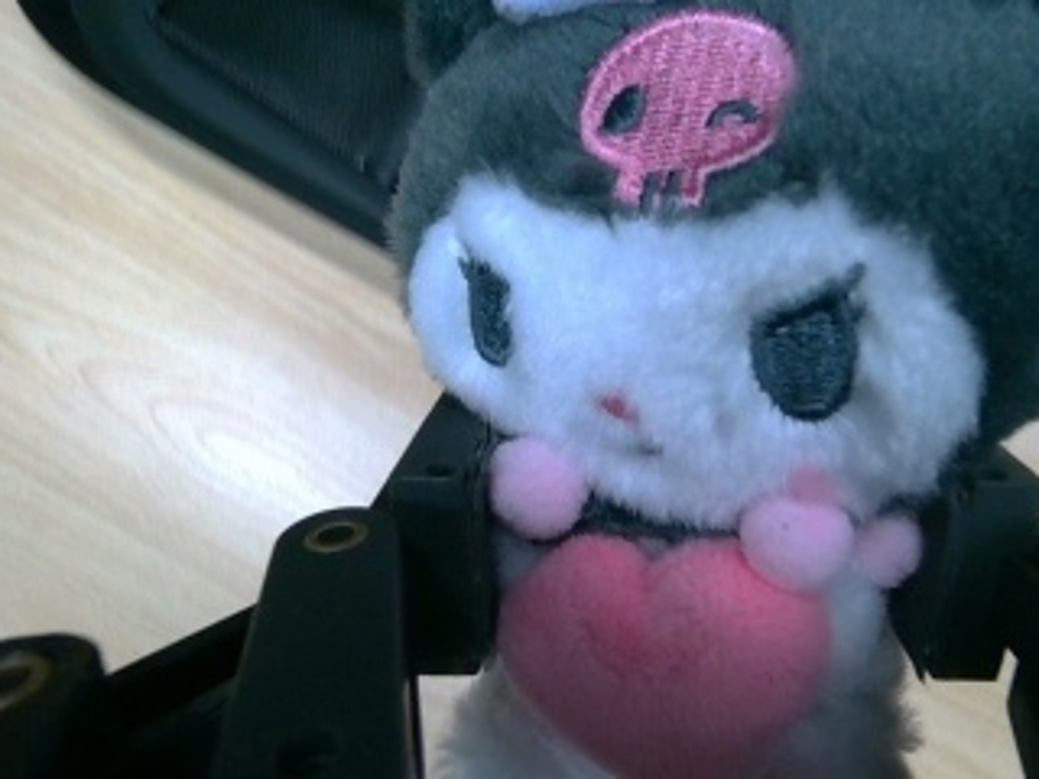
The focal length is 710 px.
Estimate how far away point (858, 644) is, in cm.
8.0
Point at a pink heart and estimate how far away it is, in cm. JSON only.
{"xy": [663, 654], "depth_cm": 7.2}
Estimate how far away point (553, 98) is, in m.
0.07
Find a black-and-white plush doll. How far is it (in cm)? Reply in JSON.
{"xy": [764, 228], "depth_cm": 6.4}
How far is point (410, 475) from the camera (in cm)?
7.4
